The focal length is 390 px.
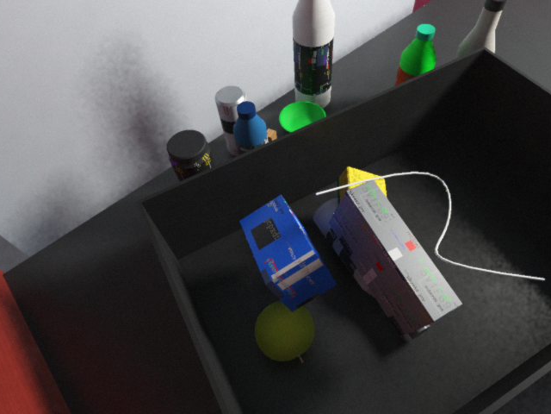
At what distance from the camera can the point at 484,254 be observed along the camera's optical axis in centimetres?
60.7

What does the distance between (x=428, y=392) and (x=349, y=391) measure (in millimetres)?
102

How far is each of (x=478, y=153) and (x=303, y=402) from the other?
54.0 cm

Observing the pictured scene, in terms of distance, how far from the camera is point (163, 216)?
54.6 centimetres

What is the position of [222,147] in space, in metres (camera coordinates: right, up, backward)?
(-0.106, 0.118, -0.781)

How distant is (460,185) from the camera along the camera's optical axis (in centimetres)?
68.4

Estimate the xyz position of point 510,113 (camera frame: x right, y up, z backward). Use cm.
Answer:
(39.2, 15.5, -63.6)

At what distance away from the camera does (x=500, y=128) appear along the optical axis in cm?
66.8

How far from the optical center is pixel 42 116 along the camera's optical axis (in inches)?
30.62

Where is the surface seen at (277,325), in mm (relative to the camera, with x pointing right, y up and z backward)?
(3, -150, -491)

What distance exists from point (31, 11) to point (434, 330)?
0.818 metres

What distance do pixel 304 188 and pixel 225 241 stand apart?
0.162 metres

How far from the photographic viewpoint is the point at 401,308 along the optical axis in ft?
1.434

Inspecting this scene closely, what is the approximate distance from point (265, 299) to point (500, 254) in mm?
378

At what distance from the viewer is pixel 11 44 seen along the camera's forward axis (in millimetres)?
670

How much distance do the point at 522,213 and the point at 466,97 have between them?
0.757ft

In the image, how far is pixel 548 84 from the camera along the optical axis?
0.815 meters

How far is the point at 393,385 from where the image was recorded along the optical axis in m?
0.514
